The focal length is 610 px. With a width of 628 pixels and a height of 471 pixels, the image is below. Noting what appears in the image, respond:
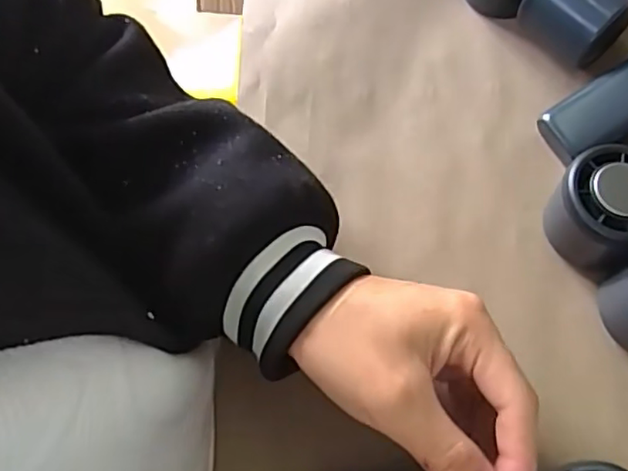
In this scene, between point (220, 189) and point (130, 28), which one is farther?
point (130, 28)

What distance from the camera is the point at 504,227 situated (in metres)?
0.361

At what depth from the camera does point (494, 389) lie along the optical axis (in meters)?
0.256

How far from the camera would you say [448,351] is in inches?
10.23

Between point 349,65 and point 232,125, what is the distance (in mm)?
139

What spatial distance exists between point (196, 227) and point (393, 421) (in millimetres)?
116

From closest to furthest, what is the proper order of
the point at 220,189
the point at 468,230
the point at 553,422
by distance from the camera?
the point at 220,189, the point at 553,422, the point at 468,230

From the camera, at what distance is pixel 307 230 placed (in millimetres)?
295

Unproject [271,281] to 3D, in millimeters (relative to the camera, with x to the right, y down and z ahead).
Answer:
(-18, 19, 269)

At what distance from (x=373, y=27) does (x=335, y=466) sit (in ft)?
0.918

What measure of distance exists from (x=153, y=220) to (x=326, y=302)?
88mm

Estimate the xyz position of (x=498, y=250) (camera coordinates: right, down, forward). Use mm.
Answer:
(111, 9, 360)

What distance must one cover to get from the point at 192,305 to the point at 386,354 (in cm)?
9.9

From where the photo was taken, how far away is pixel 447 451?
0.245 meters

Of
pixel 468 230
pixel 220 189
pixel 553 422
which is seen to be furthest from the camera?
pixel 468 230

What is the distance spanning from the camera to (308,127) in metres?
0.399

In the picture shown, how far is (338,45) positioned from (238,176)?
6.92 inches

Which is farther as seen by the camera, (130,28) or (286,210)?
(130,28)

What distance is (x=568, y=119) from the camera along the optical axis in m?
0.353

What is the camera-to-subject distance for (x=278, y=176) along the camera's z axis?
11.11 inches

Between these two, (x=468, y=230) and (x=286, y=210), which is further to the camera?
(x=468, y=230)

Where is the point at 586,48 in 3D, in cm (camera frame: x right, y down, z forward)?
(16.7, -11.4, 34.9)

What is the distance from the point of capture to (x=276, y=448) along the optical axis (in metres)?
0.351
